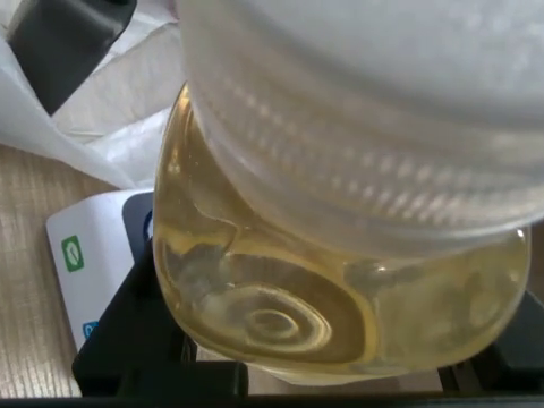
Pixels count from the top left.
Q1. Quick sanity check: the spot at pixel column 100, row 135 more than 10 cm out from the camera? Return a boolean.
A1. true

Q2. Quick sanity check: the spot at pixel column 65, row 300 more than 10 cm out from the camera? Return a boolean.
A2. true

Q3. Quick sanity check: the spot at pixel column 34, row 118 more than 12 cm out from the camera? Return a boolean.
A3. true

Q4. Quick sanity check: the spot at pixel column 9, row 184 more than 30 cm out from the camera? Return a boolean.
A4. false

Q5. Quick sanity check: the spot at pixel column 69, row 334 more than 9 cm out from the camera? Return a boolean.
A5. true

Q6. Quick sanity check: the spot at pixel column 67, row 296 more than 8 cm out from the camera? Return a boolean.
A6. true

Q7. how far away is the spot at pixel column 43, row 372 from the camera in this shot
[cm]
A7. 19.2

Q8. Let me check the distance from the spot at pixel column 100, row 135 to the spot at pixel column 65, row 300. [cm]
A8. 10.6

